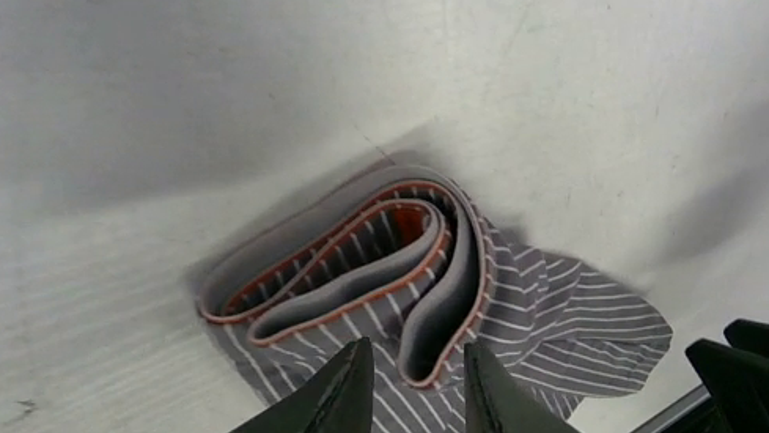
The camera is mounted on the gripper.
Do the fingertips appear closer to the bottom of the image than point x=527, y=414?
no
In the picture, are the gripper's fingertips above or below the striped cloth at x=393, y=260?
below
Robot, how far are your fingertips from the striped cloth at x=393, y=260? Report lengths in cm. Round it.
4 centimetres
